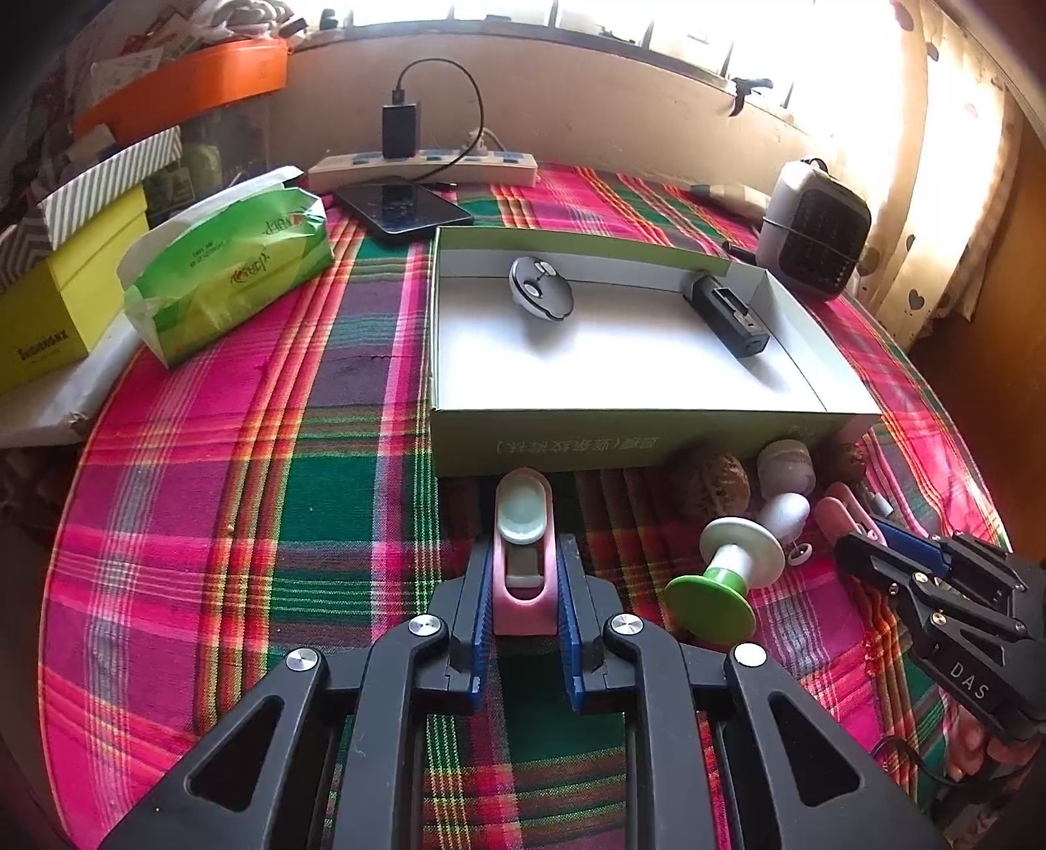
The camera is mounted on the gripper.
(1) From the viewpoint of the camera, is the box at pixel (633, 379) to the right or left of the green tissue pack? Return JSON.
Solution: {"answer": "right"}
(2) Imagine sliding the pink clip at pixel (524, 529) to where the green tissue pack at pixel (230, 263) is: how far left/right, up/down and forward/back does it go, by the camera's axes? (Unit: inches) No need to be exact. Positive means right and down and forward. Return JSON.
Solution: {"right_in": -7, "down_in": -5, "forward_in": 2}
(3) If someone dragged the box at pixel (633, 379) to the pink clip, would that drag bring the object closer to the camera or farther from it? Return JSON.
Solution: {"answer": "closer"}
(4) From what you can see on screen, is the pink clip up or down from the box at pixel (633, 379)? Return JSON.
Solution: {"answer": "down"}
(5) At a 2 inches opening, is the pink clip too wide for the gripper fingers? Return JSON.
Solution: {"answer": false}
